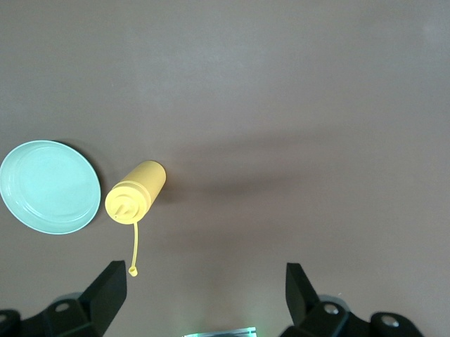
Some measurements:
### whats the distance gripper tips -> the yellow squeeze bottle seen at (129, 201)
Distance is 26.9 centimetres.

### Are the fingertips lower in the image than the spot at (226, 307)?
No.

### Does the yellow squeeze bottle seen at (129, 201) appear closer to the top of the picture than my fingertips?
Yes.

